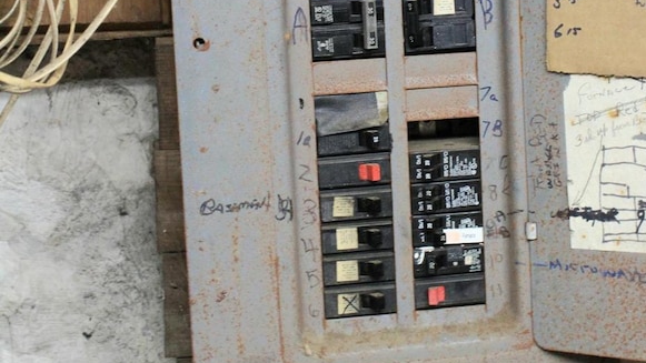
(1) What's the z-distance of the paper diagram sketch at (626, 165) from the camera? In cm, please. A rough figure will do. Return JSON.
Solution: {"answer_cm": 114}
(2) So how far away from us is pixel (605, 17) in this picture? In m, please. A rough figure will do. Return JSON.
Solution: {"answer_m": 1.13}
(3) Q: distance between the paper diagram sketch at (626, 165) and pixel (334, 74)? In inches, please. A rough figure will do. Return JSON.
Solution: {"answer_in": 10}
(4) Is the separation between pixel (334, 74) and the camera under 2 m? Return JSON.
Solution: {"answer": true}
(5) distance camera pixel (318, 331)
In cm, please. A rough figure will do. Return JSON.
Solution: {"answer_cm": 115}
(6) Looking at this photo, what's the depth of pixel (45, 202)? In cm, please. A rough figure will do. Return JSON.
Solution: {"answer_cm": 130}
